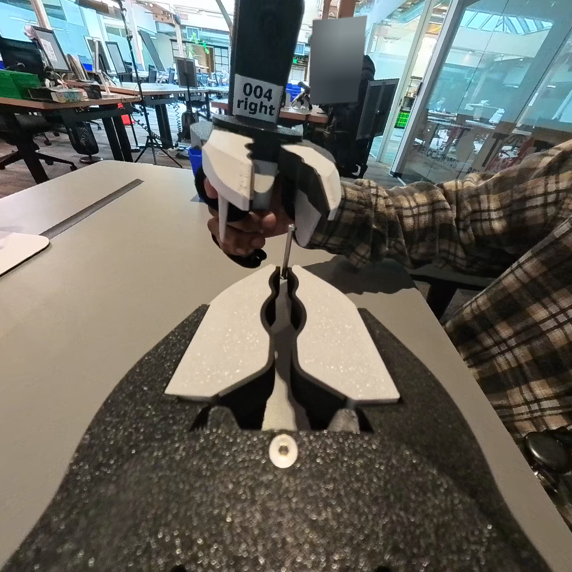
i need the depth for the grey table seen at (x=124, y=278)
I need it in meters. 0.32 m
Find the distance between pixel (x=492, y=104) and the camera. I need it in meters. 2.30 m
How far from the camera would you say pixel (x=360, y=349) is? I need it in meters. 0.08 m
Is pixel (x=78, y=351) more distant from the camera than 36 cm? No
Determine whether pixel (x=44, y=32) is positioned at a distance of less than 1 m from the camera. No
